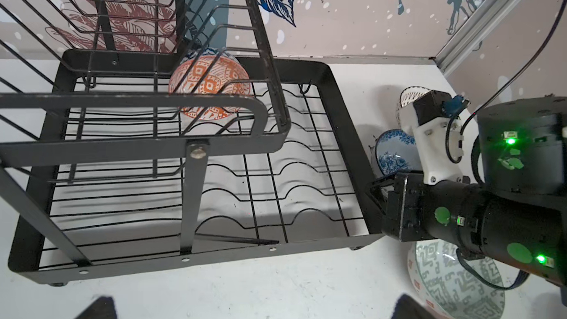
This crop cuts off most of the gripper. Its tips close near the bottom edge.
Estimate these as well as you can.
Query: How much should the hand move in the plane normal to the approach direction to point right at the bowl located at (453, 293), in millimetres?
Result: Right: 279mm, down: 254mm
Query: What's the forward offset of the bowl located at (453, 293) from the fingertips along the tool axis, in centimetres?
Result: Roughly 19.8cm
